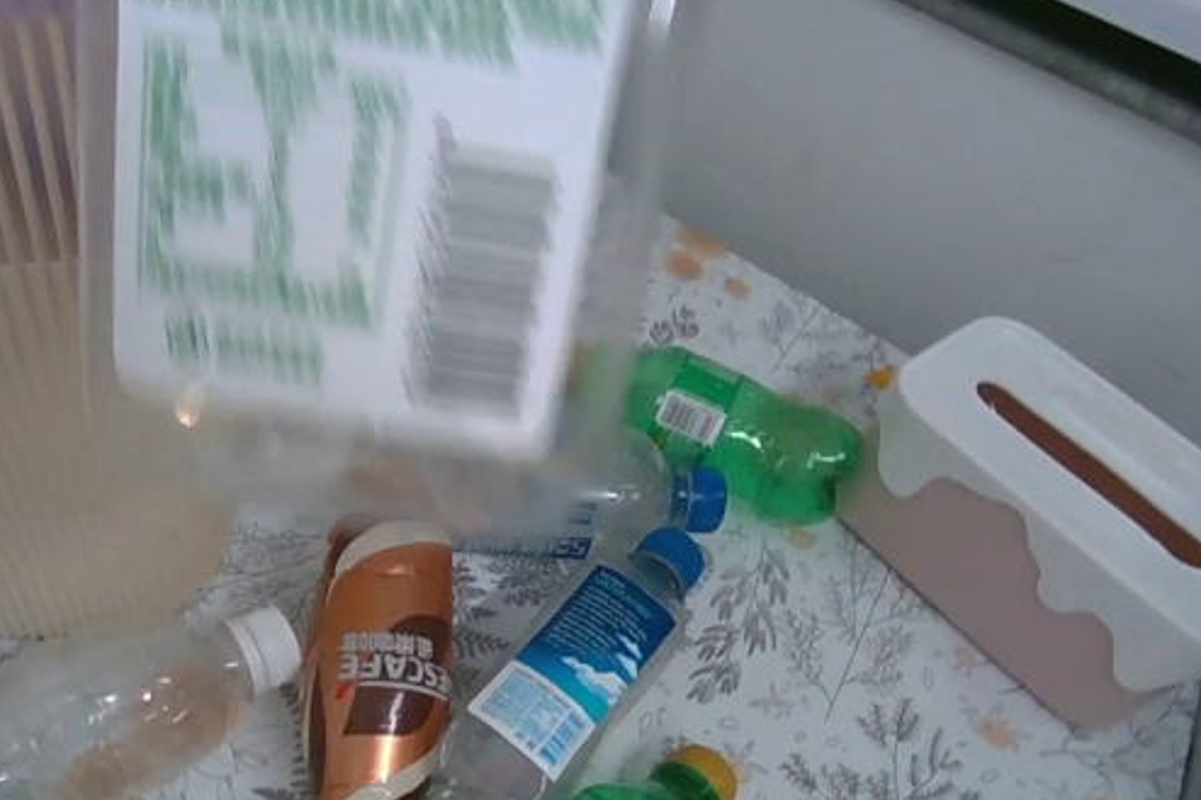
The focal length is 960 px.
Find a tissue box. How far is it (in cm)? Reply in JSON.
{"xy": [1066, 524], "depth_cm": 41.8}
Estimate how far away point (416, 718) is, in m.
0.34
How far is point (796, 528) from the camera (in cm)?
50.6
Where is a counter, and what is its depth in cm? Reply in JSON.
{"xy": [895, 730], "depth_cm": 43.9}
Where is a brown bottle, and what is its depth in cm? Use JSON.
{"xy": [380, 706], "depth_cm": 33.8}
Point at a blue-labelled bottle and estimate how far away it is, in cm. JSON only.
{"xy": [567, 682], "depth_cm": 35.3}
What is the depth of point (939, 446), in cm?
44.3
